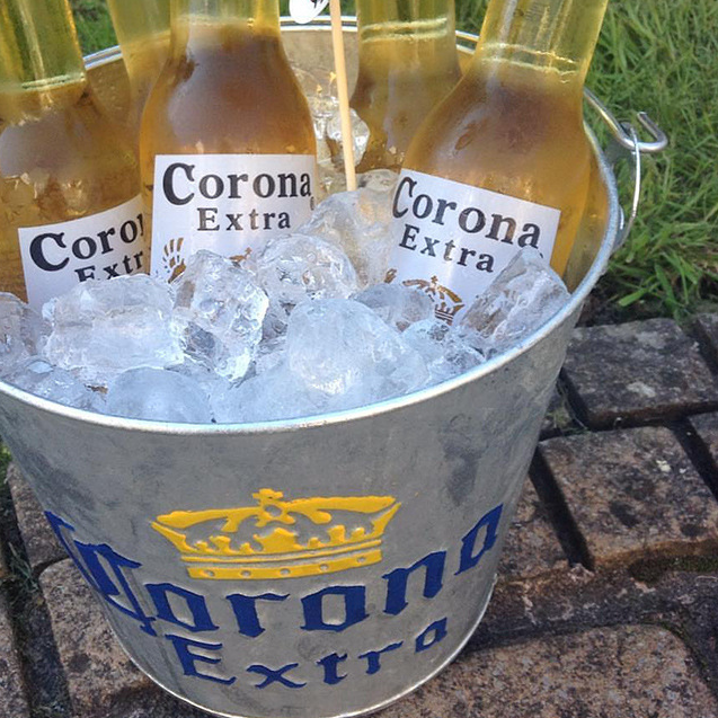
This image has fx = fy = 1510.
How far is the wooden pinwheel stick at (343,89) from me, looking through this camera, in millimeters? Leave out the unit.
533
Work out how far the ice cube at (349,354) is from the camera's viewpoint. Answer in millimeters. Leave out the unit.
468
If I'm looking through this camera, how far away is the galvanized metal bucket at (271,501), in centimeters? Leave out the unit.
47.1
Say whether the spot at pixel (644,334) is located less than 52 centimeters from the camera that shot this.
No.
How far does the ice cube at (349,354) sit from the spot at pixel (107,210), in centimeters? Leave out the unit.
14.3
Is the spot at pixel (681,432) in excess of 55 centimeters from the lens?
Yes.
